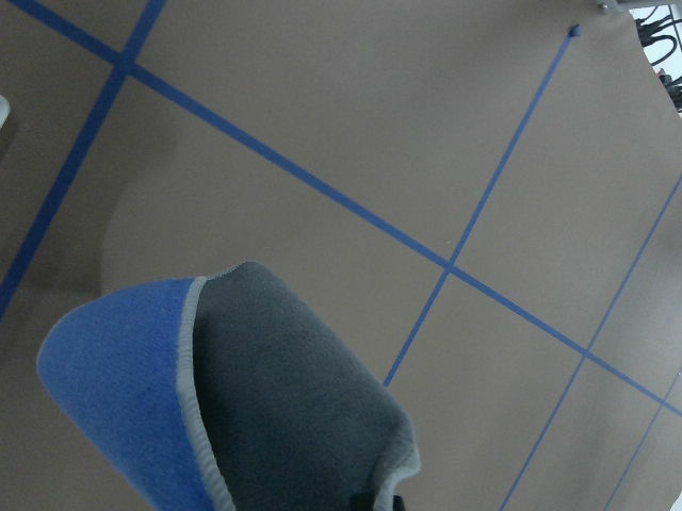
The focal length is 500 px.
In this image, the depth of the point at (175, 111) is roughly 34.5 cm.
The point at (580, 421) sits 69.6 cm from the camera.
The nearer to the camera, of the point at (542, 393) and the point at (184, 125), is the point at (184, 125).
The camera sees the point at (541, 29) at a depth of 48.5 cm.
